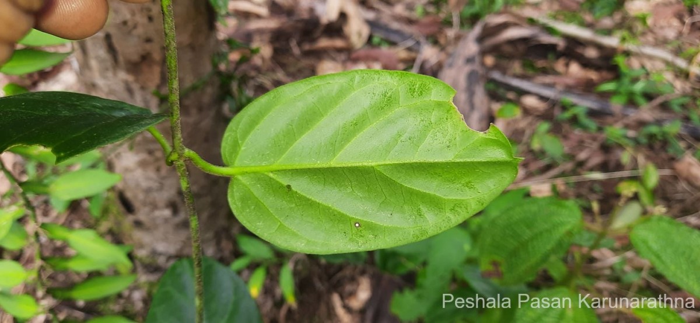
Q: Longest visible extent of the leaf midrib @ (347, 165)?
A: about 11.0 cm
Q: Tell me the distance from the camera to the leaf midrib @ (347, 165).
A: about 19.4 cm
